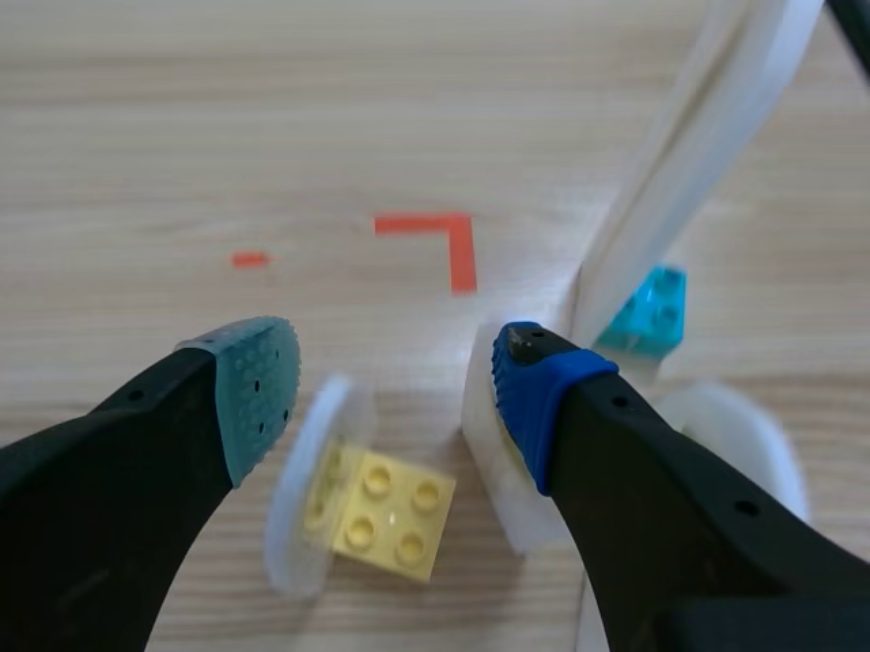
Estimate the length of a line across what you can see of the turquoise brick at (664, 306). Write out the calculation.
Actual size ≈ 3.6 cm
Opposite edges: (630, 352), (686, 279)
Apparent size = sqrt((686 - 630)^2 + (352 - 279)^2) = 92 px
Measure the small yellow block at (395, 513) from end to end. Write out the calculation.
Actual size ≈ 3.4 cm
Opposite edges: (379, 565), (410, 465)
Apparent size = sqrt((410 - 379)^2 + (565 - 465)^2) = 105 px
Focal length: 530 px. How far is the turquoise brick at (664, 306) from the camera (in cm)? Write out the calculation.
Distance = focal length * actual size / apparent size = 530 * 3.6 / 92 = 20.7 cm
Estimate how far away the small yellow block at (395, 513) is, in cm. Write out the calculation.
Distance = focal length * actual size / apparent size = 530 * 3.4 / 105 = 17.2 cm
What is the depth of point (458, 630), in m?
0.178
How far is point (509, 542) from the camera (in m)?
0.190
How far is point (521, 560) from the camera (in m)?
0.187
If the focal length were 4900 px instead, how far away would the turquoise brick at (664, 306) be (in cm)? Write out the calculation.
Distance = focal length * actual size / apparent size = 4900 * 3.6 / 92 = 191.7 cm
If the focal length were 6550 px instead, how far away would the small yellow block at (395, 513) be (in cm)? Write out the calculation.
Distance = focal length * actual size / apparent size = 6550 * 3.4 / 105 = 212.1 cm
